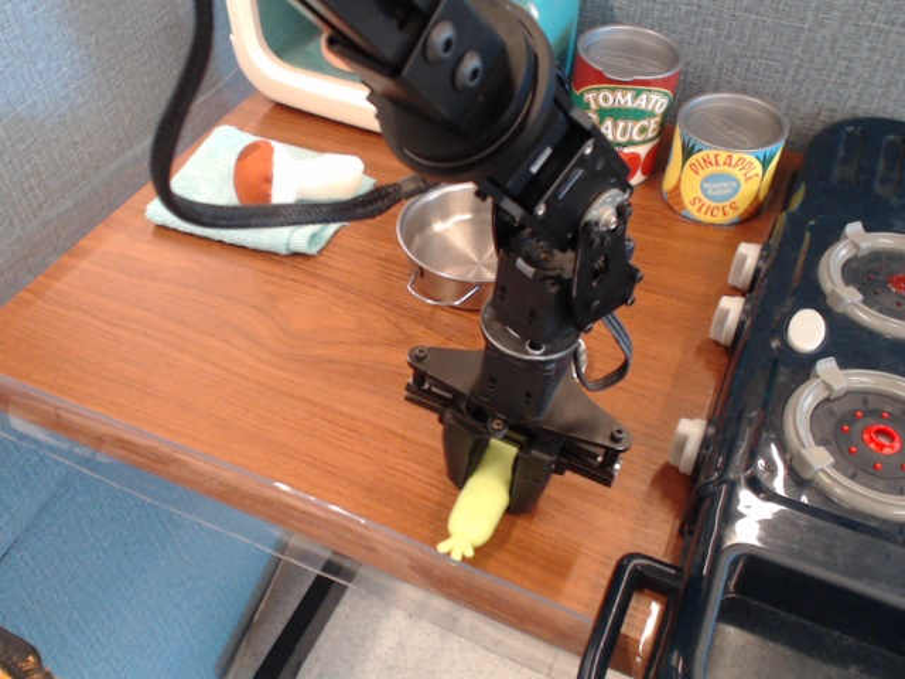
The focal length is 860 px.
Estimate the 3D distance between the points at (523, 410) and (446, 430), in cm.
4.4
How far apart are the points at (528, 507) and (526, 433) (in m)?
0.039
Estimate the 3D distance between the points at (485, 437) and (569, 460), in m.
0.049
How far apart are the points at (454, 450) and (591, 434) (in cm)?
6.5
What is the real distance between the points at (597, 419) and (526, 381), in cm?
4.1
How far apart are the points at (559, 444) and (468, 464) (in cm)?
4.8
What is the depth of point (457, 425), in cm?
37.1
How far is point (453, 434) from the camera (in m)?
0.377
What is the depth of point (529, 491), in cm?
37.8
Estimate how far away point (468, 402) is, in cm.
37.2
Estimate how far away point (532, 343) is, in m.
0.319
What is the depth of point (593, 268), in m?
0.288
